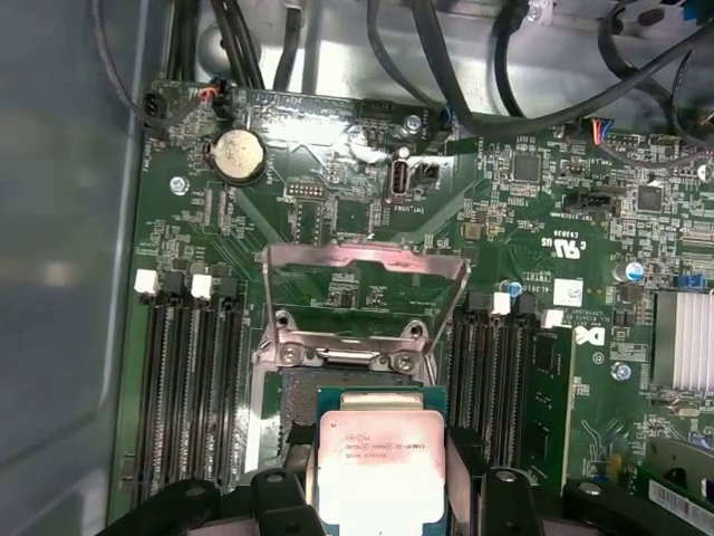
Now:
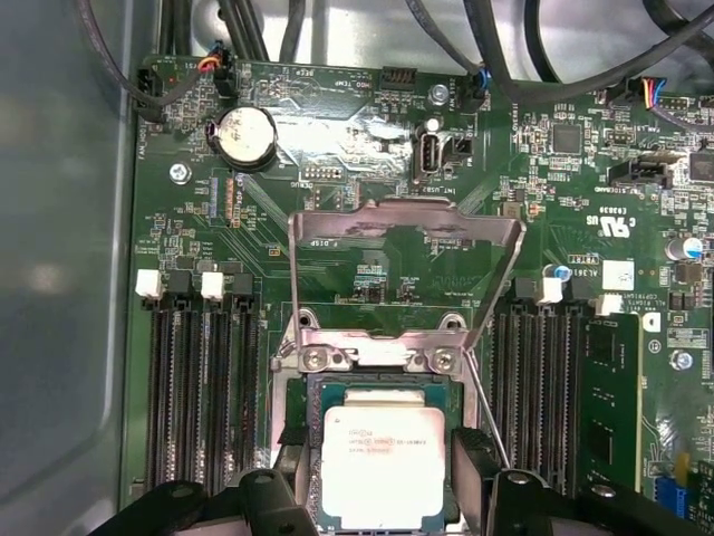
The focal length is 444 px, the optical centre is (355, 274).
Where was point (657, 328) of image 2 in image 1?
[601, 342]
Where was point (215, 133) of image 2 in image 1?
[211, 151]
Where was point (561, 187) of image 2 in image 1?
[520, 211]
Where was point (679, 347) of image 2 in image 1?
[620, 360]
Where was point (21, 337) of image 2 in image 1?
[37, 323]
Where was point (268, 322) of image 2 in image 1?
[250, 320]
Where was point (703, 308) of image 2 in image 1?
[644, 326]
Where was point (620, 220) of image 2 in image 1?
[572, 243]
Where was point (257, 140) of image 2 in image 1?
[248, 159]
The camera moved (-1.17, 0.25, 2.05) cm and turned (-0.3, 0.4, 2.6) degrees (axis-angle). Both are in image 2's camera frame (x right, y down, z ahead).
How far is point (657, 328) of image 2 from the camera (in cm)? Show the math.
Same point in image 1: (601, 342)
Lens distortion: small
With the camera's turn undone = (601, 342) rotated by (0.3, -0.4, -2.6) degrees = (600, 328)
Disparity in x = 600 - 657 = -57 px
Pixels from centre = 600 - 355 = 245 px
Depth = (focal length * move right - pixels from centre * move ahead) / disparity = (444 * (-1.17) - 245 * 2.05) / (-57) = (-519.48 - 502.25) / (-57) = -1021.73 / (-57) = 17.9 cm
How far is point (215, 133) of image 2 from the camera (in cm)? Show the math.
Same point in image 1: (211, 151)
Lens distortion: small
With the camera's turn undone = (211, 151) rotated by (0.3, -0.4, -2.6) degrees = (202, 155)
Disparity in y = 155 - 133 = 22 px
Pixels from centre = 155 - 274 = -119 px
Depth = (focal length * move down - pixels from centre * move ahead) / disparity = (444 * 0.25 - (-119) * 2.05) / 22 = (111 - (-243.95)) / 22 = 354.95 / 22 = 16.1 cm
